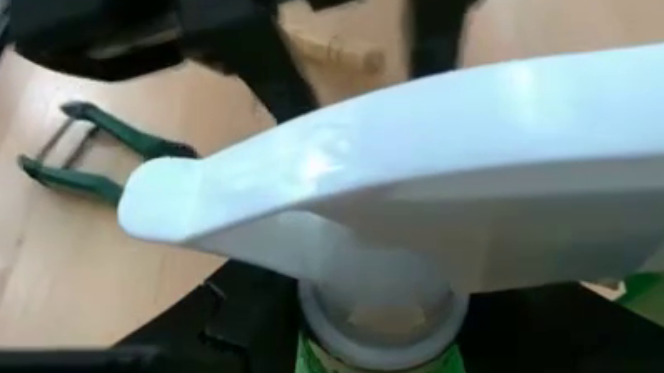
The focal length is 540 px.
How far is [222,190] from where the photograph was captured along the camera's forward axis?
6.8 centimetres

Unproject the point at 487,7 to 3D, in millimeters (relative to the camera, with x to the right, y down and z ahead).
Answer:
(83, -95, 282)

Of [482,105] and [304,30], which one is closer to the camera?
[482,105]

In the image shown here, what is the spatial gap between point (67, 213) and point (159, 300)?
0.090 metres

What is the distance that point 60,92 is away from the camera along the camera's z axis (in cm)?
36.1

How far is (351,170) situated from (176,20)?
4.89 inches

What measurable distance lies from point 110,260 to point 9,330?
0.059 metres

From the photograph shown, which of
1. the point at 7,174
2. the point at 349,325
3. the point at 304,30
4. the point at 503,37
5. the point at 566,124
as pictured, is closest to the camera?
the point at 566,124

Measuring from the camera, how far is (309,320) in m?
0.083

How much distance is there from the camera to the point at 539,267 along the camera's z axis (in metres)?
0.069

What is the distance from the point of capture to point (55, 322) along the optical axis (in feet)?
0.856

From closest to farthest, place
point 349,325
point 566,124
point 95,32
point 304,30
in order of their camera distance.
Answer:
point 566,124, point 349,325, point 95,32, point 304,30

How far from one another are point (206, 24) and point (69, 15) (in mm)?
37

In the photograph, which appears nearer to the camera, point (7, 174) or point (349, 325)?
point (349, 325)

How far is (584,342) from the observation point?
0.204ft

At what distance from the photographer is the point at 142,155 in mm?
298

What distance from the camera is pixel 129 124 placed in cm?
32.2

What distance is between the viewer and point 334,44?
277 millimetres

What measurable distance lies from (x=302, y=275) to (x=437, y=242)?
0.063 ft

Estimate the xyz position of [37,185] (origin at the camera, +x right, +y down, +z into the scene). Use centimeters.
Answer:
(-17.4, -0.1, 31.8)

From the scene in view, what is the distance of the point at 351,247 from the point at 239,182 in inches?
0.62

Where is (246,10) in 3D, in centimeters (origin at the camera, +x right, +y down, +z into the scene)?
(-2.4, -5.0, 14.9)

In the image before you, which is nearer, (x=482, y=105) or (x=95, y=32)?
(x=482, y=105)
